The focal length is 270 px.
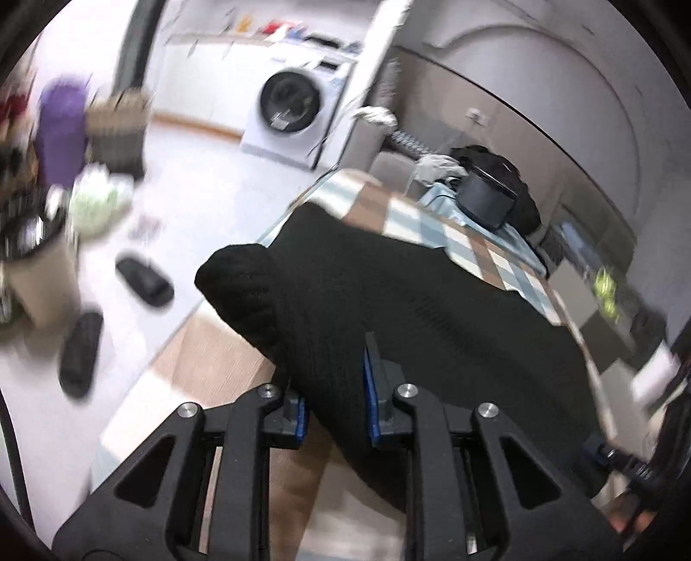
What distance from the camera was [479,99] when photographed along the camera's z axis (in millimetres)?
1912

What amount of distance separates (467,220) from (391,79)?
4.502 ft

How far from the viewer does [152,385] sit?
142mm

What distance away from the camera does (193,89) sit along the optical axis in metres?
1.67

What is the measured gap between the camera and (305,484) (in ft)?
0.42

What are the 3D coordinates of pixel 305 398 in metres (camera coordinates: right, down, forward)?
(-0.011, 0.045, 0.086)

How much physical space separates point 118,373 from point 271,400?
29.82 inches

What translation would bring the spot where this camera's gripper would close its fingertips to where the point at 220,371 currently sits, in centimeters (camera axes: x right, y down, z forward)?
(-8.5, 3.9, 4.4)

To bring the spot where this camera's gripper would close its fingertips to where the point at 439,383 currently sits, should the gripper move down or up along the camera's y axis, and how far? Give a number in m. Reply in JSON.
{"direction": "down", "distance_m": 0.058}

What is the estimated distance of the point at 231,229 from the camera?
3.824 ft

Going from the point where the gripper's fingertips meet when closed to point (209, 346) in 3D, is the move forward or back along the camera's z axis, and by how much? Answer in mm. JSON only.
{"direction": "forward", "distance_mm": 57}

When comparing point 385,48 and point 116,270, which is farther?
point 385,48

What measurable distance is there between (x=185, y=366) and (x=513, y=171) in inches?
99.55

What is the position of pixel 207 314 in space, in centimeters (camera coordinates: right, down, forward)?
(-10.9, 3.6, 20.7)

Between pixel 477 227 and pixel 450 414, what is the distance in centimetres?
132.8

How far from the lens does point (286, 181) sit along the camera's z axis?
70.19 inches

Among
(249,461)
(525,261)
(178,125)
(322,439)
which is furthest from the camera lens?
(178,125)

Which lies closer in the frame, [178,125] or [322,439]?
[322,439]

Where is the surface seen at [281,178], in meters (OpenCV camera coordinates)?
(-0.382, -0.670, 1.785)

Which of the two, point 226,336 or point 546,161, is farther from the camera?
point 546,161

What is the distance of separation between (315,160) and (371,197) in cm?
164.6

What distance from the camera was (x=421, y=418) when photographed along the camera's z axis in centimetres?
6.4

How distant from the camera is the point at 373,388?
0.08m

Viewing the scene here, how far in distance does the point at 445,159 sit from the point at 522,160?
4.543 feet

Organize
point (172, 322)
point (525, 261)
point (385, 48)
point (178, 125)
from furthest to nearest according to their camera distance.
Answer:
point (178, 125)
point (385, 48)
point (525, 261)
point (172, 322)

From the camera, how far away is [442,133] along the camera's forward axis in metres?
2.12

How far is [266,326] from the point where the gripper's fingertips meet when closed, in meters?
0.04
